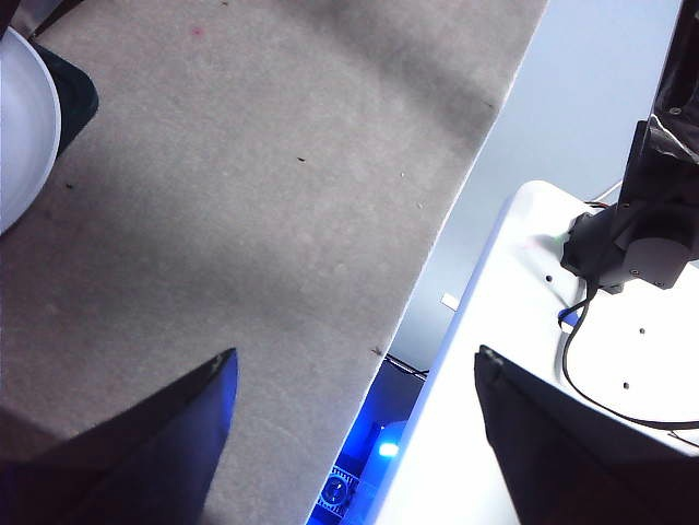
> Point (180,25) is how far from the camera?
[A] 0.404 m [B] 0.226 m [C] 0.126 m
A
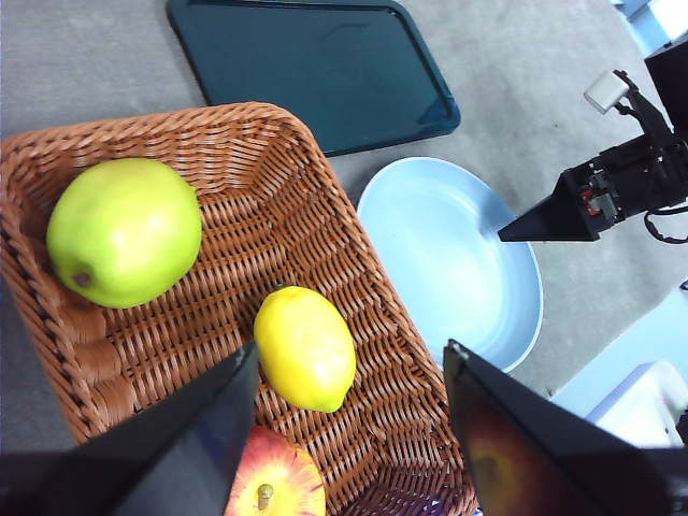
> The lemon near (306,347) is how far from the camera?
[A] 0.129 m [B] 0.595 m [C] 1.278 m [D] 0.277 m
D
